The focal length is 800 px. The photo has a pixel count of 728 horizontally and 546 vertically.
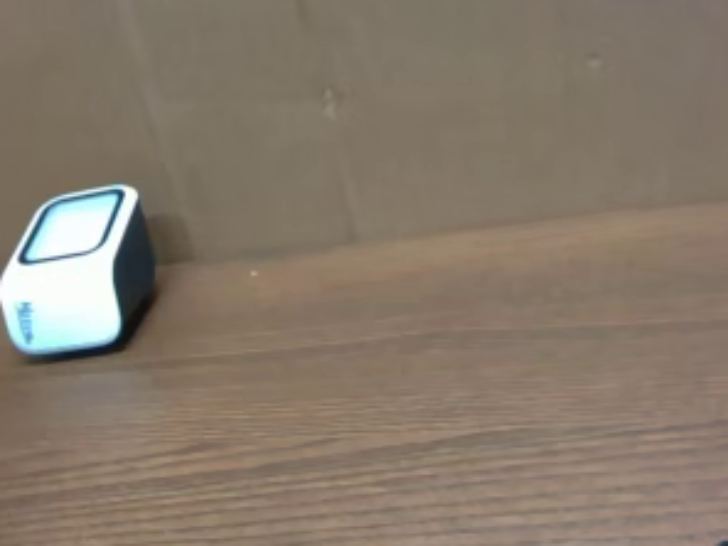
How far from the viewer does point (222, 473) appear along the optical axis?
419 millimetres

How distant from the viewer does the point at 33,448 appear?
0.477m

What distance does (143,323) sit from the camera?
0.609 m

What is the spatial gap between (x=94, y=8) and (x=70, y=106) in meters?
0.088

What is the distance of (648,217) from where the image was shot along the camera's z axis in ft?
1.975

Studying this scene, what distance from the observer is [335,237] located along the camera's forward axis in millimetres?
671

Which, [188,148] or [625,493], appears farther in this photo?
[188,148]

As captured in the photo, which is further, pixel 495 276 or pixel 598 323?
pixel 495 276

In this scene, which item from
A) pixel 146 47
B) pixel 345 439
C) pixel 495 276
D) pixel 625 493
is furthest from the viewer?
pixel 146 47

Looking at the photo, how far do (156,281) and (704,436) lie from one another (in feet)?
1.493

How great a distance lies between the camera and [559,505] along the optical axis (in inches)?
13.96

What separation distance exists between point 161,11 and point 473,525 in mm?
454

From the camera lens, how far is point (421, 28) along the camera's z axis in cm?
58.5

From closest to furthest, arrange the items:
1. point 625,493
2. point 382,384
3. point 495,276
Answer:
1. point 625,493
2. point 382,384
3. point 495,276

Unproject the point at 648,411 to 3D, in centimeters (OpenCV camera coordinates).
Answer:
(14.0, 6.9, 40.2)

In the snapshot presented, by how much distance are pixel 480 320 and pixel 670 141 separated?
20.9 centimetres

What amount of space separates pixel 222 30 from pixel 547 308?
32.1 centimetres

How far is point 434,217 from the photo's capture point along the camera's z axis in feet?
2.129

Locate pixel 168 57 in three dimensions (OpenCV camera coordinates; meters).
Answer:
(-0.155, -0.170, 0.625)

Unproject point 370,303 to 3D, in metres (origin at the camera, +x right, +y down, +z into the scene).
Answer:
(0.003, 0.022, 0.565)

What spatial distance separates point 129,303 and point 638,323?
1.149ft

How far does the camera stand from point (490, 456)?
0.392m

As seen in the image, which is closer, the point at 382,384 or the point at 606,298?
the point at 382,384
